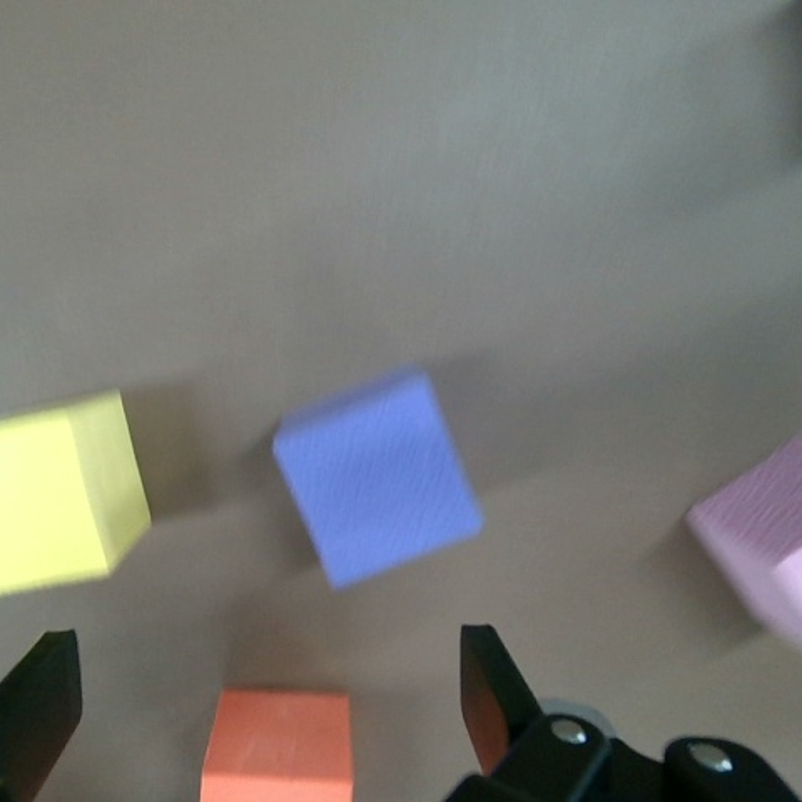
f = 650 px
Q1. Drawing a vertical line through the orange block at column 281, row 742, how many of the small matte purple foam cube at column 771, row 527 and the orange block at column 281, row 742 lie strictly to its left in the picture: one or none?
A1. none

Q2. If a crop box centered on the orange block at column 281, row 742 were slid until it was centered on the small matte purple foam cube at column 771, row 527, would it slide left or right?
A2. right

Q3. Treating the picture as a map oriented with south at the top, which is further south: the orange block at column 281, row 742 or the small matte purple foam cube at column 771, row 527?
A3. the small matte purple foam cube

